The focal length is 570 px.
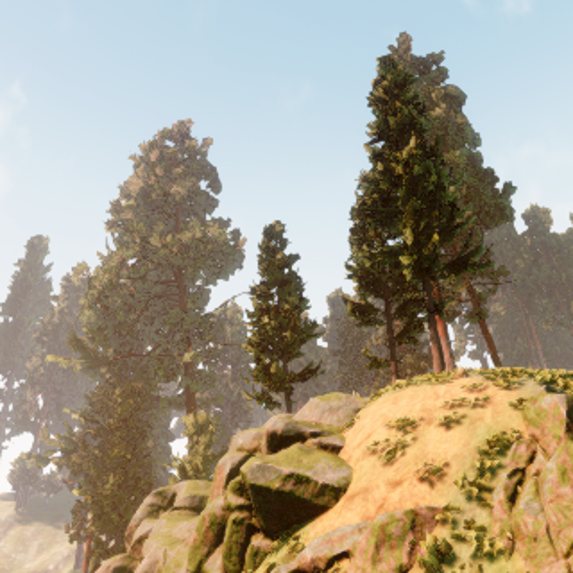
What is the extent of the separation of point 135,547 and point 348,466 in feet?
80.7

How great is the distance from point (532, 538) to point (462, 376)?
23.1ft

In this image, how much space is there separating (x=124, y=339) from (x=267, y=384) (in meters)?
47.9

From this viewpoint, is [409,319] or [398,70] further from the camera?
[409,319]

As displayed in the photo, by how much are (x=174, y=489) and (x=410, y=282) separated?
64.6 feet

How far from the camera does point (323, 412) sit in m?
20.2

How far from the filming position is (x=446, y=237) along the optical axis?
2426 centimetres

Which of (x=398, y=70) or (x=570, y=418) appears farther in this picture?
(x=398, y=70)

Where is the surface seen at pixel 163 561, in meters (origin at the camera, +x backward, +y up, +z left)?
(-29.09, -11.77, 5.20)

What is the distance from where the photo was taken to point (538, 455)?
1337cm

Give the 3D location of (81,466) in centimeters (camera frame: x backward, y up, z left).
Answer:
(-7242, -1919, 2246)

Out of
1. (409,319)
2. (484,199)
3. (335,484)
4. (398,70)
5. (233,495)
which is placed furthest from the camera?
(484,199)

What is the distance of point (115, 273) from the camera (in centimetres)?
6973

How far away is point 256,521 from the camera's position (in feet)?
58.4

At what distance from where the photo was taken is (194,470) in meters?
56.9

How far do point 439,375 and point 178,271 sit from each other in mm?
59955

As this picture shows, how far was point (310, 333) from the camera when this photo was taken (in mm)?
38930

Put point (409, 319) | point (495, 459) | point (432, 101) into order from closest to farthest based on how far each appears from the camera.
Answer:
point (495, 459), point (409, 319), point (432, 101)

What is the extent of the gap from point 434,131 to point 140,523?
37963mm

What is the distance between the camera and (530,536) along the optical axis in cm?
1172

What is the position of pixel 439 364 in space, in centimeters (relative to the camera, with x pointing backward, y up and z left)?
(-2275, -288, -604)

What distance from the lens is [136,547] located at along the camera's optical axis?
121ft

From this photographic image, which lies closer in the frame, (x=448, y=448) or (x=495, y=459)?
(x=495, y=459)
